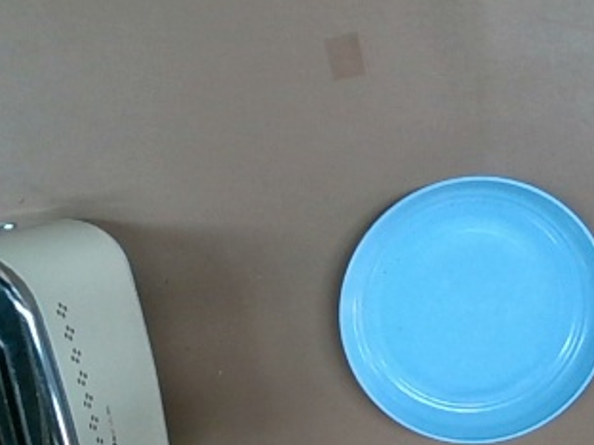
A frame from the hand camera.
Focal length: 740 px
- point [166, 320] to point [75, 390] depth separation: 15.6 centimeters
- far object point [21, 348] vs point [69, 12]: point [69, 12]
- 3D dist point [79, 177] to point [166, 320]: 12.1 centimeters
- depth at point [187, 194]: 55.0 centimeters
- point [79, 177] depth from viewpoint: 55.3 centimeters
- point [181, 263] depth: 55.4 centimeters
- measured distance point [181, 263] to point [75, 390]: 16.7 centimeters
